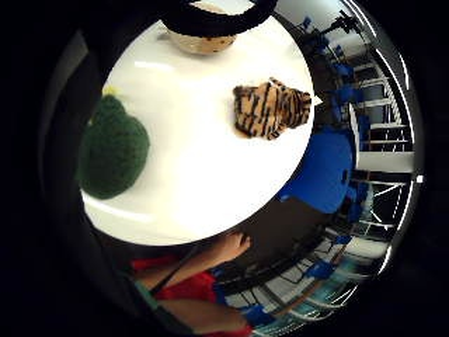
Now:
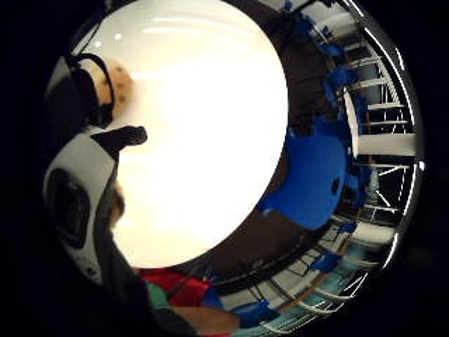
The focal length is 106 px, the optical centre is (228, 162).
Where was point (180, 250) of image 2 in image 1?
[227, 208]
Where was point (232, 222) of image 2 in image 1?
[278, 180]
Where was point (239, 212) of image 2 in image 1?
[285, 171]
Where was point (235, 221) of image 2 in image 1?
[280, 179]
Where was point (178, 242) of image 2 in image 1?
[231, 193]
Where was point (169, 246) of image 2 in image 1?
[217, 200]
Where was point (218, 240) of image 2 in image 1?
[264, 200]
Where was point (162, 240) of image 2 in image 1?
[212, 190]
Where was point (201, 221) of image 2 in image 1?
[259, 169]
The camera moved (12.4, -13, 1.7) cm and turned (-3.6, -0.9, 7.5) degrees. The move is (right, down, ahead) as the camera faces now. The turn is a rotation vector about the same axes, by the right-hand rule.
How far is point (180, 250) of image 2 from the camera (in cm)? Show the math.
Match in image 1: (227, 208)
Lens distortion: too large to triangulate
Depth ≈ 18.4 cm
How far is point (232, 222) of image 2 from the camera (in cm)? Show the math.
Match in image 1: (278, 180)
Lens distortion: too large to triangulate
Depth ≈ 22.9 cm
